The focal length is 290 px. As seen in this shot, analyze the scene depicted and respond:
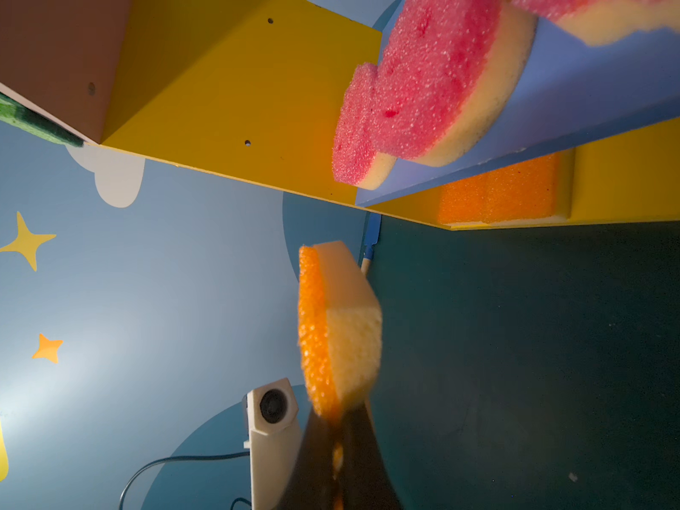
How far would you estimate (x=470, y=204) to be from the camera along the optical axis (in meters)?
0.310

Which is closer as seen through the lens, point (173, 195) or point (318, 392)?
point (318, 392)

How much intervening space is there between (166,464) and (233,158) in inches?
29.24

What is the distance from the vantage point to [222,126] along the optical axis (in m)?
0.281

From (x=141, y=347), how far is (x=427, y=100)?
755mm

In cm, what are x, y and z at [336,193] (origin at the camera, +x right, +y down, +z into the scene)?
(-0.4, -6.6, 32.1)

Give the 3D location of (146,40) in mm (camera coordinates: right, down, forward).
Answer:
(-187, -193, 256)

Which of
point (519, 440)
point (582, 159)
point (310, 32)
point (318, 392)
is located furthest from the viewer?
point (310, 32)

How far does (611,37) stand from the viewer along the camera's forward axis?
0.311 ft

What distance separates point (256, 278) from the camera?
0.695 metres

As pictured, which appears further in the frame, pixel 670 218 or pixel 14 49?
pixel 670 218

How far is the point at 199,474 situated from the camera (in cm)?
71.3

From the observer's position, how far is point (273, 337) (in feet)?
2.371

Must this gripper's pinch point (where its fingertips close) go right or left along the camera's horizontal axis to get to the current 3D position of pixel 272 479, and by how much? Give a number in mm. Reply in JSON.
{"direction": "left", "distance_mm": 42}

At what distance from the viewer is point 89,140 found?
24.1 centimetres

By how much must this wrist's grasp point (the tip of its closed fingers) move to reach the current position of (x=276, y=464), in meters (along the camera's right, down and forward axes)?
(-0.041, 0.092, 0.111)

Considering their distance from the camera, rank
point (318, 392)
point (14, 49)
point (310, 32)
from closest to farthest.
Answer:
1. point (318, 392)
2. point (14, 49)
3. point (310, 32)

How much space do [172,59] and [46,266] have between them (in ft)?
1.911

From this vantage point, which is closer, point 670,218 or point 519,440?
point 670,218

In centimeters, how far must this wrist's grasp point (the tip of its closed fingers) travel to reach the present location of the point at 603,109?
12.9

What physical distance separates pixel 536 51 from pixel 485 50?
23mm

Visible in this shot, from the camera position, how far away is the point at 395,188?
235 mm

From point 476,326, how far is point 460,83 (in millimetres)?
263

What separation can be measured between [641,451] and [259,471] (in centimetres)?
24.2

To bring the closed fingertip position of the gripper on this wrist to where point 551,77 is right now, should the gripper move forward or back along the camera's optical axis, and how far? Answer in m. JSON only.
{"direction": "forward", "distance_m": 0.018}

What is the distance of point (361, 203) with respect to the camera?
12.22 inches

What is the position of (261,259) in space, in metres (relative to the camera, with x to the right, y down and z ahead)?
(-0.192, 0.007, 0.692)
